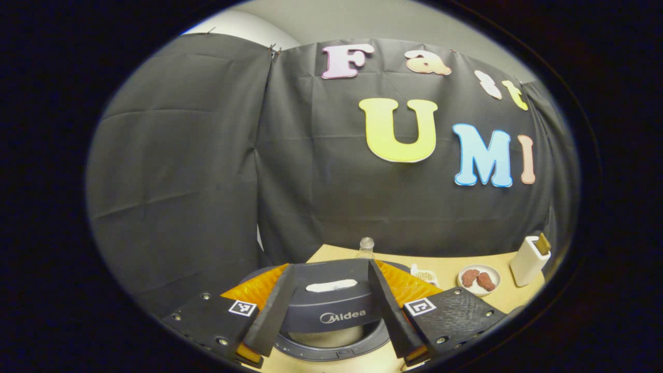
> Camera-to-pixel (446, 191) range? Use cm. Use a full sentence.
Pixel (446, 191) is at a depth of 60.0 cm.
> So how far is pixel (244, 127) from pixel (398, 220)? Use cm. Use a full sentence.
distance from pixel (244, 127) to pixel (398, 220) is roughly 92.2 cm
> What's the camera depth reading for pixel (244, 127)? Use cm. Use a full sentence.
Relative to the camera, pixel (244, 127) sits at a depth of 73.5 cm.
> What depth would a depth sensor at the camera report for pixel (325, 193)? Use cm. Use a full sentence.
The camera is separated from pixel (325, 193) by 75.2 cm.
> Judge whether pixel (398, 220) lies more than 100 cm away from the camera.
no
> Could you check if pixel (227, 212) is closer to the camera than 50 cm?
no
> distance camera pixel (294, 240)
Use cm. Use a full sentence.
Seen from the camera, pixel (294, 240) lies at a depth of 85.1 cm.
